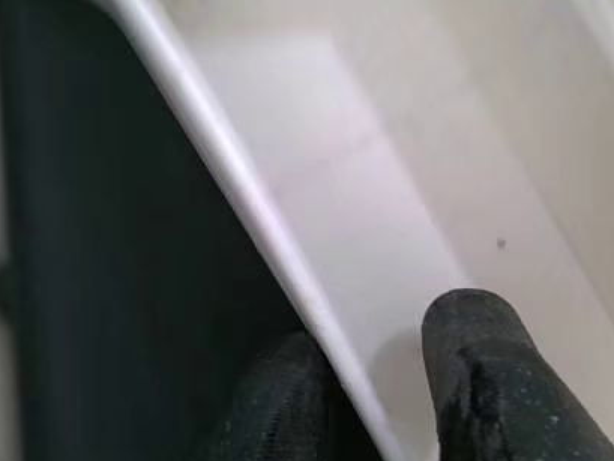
lens-to-point at (496,185) distance: 17 cm
range to the point at (341,194): 15 cm
estimated depth of the point at (532,278): 16 cm
the point at (322,176) or the point at (502,132) farther away: the point at (502,132)
the point at (322,176) → the point at (532,278) length: 7 cm
the point at (341,156) depth from viewpoint: 15 cm
